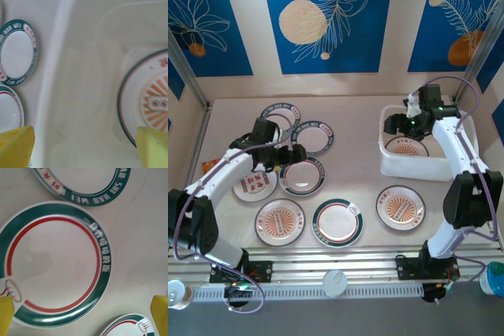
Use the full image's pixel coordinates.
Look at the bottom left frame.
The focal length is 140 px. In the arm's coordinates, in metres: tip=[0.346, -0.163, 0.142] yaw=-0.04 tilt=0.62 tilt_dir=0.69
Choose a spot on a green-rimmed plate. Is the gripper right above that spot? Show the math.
Green-rimmed plate: pixel (52, 263)
Spot straight below the gripper: (42, 272)
Offset right in the image: about 0.014 m
Offset up in the image: about 0.013 m
Image right, in the arm's axes = (cos(yaw), sin(yaw)) = (cos(-0.04), sin(-0.04)) = (0.999, -0.040)
Image up, in the arm's axes = (-sin(yaw), cos(yaw)) = (0.040, 0.999)
Move = offset right * image right + offset up * image up = 0.014 * (0.999, -0.040) + 0.013 * (0.040, 0.999) = (0.015, 0.012) m
Goal = tip + move = (0.346, -0.163) + (0.015, 0.012) = (0.361, -0.151) m
Length of the move = sqrt(0.015^2 + 0.012^2) = 0.019 m
Lined up (within 0.02 m)? 0.019 < 0.02, so yes
